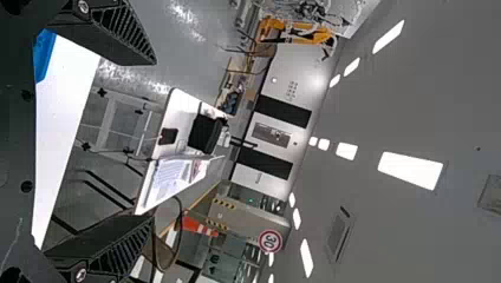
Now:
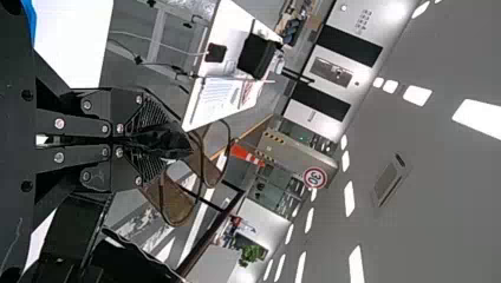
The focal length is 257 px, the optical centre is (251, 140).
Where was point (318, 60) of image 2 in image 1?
[258, 125]
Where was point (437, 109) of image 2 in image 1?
[364, 161]
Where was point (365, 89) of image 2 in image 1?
[303, 147]
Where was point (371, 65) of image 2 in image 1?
[304, 127]
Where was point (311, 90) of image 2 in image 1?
[255, 153]
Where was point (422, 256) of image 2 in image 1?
out of view
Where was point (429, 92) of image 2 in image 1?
[355, 147]
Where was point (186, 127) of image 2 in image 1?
[140, 212]
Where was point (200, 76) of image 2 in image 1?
[154, 158]
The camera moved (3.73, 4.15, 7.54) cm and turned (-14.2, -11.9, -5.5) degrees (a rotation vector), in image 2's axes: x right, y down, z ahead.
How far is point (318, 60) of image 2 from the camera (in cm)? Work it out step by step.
In image 1: (258, 125)
Lens distortion: small
Without the rotation = (258, 125) rotated by (14.2, 11.9, 5.5) degrees = (319, 61)
Shift in x = 319 - 318 = 1 px, too small to triangulate
Estimated depth: about 856.2 cm
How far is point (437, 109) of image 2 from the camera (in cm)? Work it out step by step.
In image 1: (364, 161)
Lens distortion: small
Without the rotation = (364, 161) rotated by (14.2, 11.9, 5.5) degrees = (436, 110)
Shift in x = 436 - 437 = -1 px, too small to triangulate
Estimated depth: about 351.3 cm
